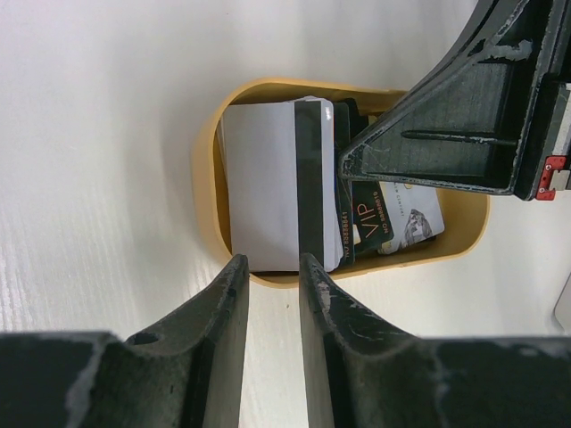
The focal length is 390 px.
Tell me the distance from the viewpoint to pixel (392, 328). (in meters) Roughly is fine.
Approximately 0.08 m.

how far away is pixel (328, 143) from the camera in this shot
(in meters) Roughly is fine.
Approximately 0.20 m.

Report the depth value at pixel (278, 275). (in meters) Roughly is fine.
Approximately 0.20 m.

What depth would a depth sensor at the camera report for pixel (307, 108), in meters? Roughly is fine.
Approximately 0.19 m.

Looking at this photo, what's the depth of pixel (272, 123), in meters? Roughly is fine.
Approximately 0.19 m.

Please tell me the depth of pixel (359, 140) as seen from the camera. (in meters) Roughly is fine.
Approximately 0.19 m.

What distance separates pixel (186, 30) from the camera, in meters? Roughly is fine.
Approximately 0.21 m.

